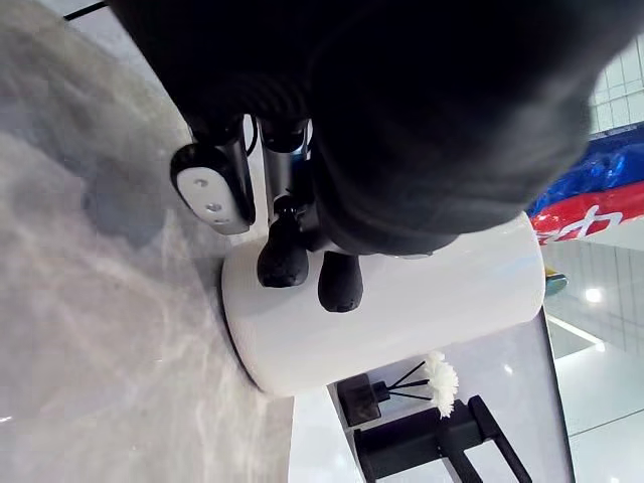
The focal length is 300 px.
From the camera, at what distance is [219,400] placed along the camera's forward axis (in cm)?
11.0

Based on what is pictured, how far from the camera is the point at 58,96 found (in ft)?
0.250

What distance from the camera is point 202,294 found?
0.385 ft

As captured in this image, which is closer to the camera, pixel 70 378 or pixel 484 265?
pixel 70 378

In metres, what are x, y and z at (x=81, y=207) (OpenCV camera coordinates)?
(-0.062, -0.011, 0.075)

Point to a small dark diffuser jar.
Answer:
(360, 398)

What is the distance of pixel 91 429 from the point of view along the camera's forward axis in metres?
0.063

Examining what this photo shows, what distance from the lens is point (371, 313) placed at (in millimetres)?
130

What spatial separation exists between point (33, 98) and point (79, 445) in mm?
78

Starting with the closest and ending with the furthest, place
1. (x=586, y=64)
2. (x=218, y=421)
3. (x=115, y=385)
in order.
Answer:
(x=586, y=64)
(x=115, y=385)
(x=218, y=421)

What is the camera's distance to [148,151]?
0.107 metres

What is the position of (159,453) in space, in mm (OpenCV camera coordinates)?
(-44, 52, 78)

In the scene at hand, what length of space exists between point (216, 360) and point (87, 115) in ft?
0.290

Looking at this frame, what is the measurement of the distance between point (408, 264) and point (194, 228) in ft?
0.297

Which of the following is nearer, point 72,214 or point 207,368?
point 72,214

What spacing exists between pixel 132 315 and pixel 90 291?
0.013 m

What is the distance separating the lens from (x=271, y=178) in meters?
0.119

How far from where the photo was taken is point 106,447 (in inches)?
2.57
